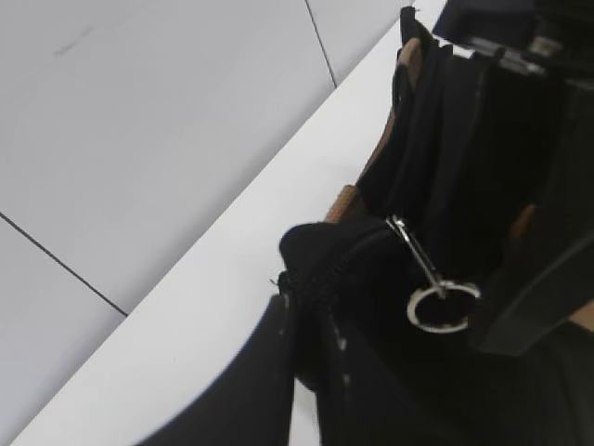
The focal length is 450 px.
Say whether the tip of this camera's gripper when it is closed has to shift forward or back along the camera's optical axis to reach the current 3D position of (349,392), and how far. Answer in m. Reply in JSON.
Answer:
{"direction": "back", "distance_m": 0.045}

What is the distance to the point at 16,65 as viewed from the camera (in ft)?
1.201

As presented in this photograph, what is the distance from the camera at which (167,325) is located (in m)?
0.372

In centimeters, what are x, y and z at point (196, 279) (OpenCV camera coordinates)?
(-8.9, 6.0, 39.4)

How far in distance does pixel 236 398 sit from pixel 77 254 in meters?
0.437

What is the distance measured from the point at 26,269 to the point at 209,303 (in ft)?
0.627

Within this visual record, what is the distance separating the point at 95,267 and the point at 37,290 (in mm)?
54

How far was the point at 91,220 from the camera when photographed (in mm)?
455

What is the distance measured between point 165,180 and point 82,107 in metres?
0.115

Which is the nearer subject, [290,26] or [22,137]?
[22,137]

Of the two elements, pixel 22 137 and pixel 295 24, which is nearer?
pixel 22 137

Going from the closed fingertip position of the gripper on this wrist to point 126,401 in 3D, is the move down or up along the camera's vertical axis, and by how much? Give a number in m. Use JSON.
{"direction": "down", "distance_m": 0.109}

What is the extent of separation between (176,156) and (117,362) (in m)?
0.224

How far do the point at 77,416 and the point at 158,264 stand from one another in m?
0.201

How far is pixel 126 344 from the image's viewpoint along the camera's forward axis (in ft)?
1.226

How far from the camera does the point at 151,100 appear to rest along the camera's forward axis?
45.7cm

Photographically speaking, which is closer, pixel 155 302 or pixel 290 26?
pixel 155 302

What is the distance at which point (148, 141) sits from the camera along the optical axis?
0.470 meters

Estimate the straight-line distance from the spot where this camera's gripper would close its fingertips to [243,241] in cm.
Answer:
29.1

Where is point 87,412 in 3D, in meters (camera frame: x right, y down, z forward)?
(-0.160, 0.152, 0.346)

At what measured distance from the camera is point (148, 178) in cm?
48.3

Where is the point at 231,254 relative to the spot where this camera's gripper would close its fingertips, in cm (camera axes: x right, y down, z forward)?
(-6.2, 0.6, 28.0)

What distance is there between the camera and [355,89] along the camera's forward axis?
19.74 inches

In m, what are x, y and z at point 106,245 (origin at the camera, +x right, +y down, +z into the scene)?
(-0.199, 0.037, 0.472)

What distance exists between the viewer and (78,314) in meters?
0.471
